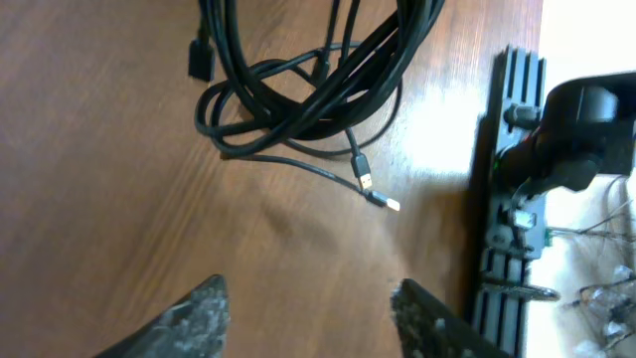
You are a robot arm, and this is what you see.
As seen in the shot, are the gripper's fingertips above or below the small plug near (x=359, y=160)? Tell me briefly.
The gripper's fingertips appear below the small plug near (x=359, y=160) in the shot.
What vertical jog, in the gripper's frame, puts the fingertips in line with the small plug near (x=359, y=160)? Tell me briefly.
It's 8.4cm down in the gripper's frame.
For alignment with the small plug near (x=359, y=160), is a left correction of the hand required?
no
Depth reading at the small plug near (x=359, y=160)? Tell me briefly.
40.3cm or so.
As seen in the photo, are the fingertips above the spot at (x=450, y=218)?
No.
